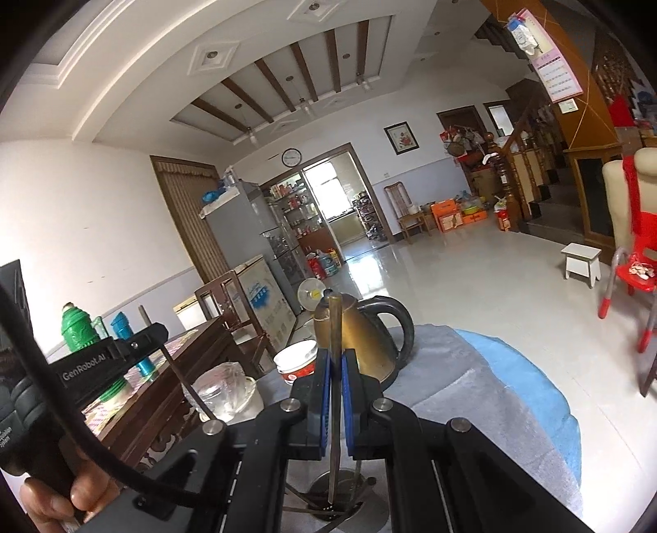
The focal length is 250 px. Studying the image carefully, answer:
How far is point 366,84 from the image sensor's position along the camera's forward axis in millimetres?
2285

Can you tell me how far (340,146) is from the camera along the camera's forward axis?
4004mm

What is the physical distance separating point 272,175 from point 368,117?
2087 mm

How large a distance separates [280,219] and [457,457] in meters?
4.03

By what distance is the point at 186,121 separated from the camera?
82.03 inches

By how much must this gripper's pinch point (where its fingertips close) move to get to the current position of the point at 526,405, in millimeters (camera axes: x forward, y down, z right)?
(139, 141, 292)

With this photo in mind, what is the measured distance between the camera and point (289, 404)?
79 mm

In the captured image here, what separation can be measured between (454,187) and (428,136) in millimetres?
1075

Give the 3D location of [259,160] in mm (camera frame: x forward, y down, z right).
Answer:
(4120, -2391, -1360)

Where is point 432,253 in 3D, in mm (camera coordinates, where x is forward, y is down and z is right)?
(3087, -461, 1290)

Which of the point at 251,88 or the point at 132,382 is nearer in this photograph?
the point at 132,382

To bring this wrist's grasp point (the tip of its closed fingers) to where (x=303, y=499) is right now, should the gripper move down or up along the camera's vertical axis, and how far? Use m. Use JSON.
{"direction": "down", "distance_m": 0.213}

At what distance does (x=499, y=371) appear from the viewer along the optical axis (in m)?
0.37

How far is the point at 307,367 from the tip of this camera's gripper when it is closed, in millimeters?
448

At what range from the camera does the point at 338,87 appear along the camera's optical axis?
291.3 centimetres

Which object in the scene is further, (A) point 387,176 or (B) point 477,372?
(A) point 387,176

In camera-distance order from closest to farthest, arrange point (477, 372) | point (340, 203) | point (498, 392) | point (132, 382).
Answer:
point (498, 392)
point (477, 372)
point (132, 382)
point (340, 203)

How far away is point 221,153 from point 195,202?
4.423 ft

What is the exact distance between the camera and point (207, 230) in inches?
111.26

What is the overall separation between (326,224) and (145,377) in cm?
427.3

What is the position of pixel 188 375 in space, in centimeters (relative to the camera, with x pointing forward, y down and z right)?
(69.9, 28.6, -47.7)

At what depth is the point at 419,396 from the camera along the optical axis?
43.5 centimetres

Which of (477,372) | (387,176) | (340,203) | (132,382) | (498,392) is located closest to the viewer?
(498,392)

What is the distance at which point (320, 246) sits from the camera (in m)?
4.62

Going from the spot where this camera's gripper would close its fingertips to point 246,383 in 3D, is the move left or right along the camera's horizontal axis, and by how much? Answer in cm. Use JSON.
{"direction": "left", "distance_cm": 21.7}

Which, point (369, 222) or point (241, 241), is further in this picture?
point (369, 222)

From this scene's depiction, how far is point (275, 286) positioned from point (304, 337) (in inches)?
25.38
